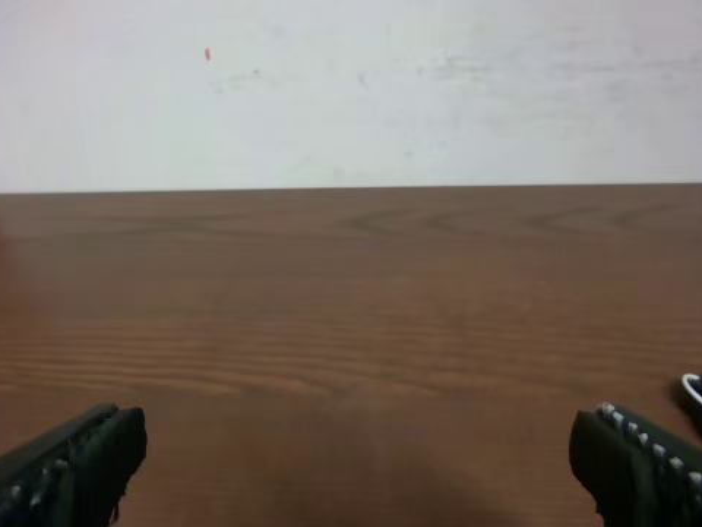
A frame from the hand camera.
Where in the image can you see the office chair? I can't spot any office chair.
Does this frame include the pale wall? yes
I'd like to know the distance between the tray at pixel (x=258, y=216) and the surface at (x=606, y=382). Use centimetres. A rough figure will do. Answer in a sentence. I can't spot any tray.
